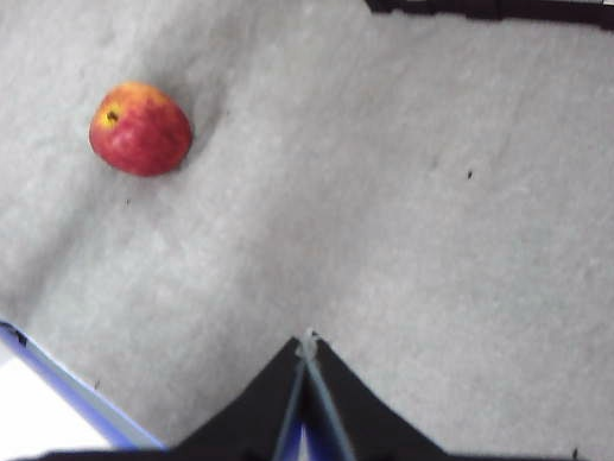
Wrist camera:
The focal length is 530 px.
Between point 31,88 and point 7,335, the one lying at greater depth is point 31,88.
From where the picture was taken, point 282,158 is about 0.41 m away.
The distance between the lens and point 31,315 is 0.50 m.
